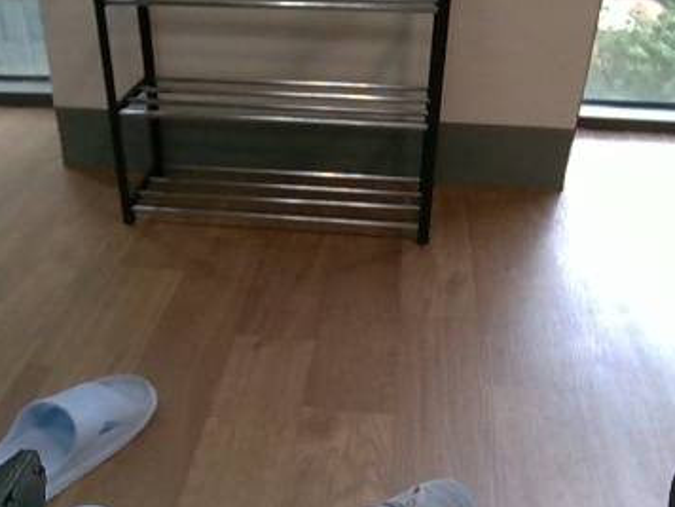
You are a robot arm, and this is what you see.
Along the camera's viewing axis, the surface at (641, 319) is 3.5 feet out.
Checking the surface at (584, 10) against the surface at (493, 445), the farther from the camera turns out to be the surface at (584, 10).
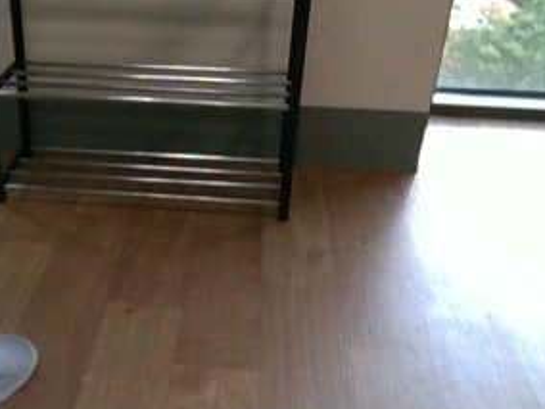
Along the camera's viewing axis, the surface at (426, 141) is 5.7 feet out.
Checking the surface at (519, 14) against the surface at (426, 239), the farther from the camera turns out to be the surface at (519, 14).
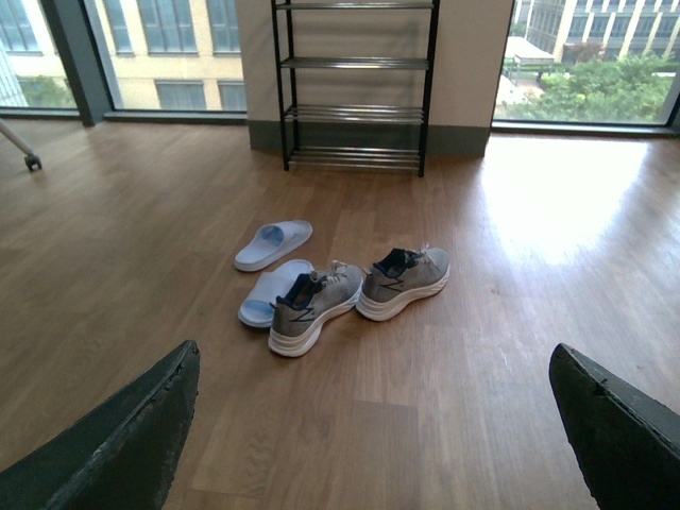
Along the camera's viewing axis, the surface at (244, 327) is 2.7 feet out.
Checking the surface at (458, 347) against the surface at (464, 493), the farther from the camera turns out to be the surface at (458, 347).
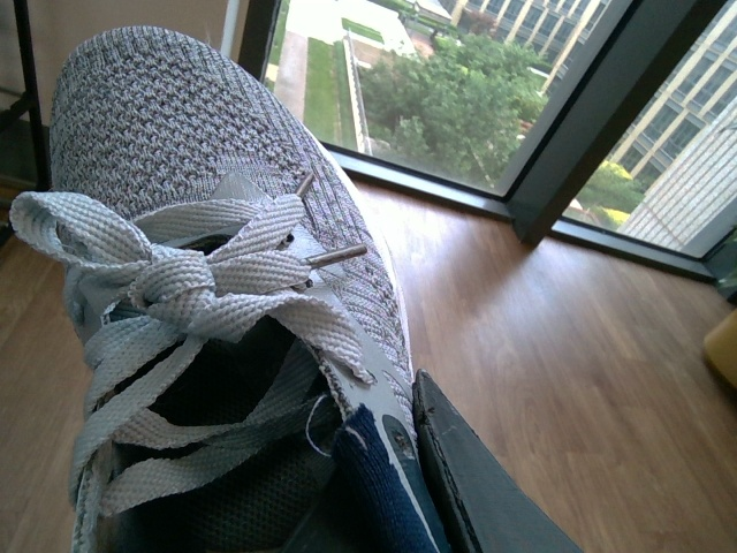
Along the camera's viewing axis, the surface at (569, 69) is 3.6 feet out.
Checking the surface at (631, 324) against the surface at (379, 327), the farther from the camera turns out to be the surface at (631, 324).
